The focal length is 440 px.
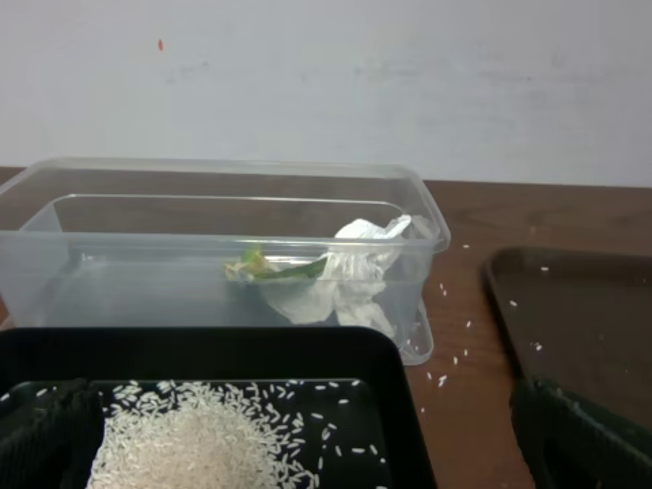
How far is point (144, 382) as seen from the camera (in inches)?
11.60

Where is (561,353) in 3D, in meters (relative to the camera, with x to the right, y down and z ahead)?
(0.178, 0.083, 0.341)

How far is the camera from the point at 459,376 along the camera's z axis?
319 mm

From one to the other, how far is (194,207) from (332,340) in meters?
0.19

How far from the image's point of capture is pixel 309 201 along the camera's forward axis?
0.39 meters

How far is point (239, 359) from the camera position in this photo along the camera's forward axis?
11.61 inches

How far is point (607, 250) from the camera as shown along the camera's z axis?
47.7 centimetres

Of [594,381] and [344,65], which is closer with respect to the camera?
[594,381]

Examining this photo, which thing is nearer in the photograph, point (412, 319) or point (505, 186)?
point (412, 319)

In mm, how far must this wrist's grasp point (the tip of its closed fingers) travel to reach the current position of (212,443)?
196

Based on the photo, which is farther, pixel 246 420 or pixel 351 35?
pixel 351 35

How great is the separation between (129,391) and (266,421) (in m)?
0.10

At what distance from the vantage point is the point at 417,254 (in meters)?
0.28

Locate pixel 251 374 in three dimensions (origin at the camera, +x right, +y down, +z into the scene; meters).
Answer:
(-0.051, 0.089, 0.301)

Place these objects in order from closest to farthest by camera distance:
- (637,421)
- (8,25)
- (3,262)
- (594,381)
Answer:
(3,262), (637,421), (594,381), (8,25)

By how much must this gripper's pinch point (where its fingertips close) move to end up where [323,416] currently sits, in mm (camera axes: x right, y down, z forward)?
(4, 76, 186)

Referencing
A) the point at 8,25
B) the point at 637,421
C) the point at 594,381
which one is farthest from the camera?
the point at 8,25

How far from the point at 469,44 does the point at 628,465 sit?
542 millimetres

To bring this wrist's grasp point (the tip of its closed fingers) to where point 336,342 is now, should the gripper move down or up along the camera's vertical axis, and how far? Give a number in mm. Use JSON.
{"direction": "down", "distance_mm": 32}

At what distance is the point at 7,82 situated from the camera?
0.54 meters

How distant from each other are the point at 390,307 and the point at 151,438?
0.566 ft

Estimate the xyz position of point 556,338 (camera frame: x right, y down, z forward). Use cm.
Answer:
(18.0, 7.4, 35.4)

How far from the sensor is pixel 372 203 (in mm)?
391

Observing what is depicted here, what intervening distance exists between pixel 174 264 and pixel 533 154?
0.51 meters

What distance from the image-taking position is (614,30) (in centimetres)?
51.7

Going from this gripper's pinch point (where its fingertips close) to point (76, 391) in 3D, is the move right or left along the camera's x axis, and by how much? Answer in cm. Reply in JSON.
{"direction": "left", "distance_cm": 4.4}

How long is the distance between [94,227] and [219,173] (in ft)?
0.41
